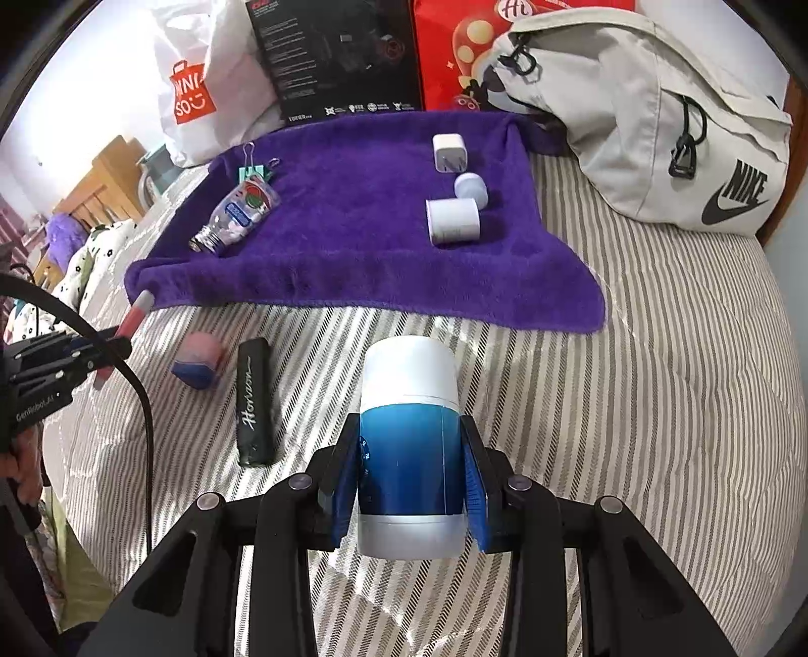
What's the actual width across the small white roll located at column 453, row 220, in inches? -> 1.3 inches
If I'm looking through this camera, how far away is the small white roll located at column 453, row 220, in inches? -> 7.0 inches
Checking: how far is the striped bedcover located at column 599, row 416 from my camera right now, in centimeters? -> 14.1 centimeters
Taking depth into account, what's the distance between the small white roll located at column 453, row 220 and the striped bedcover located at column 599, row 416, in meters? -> 0.141 meters
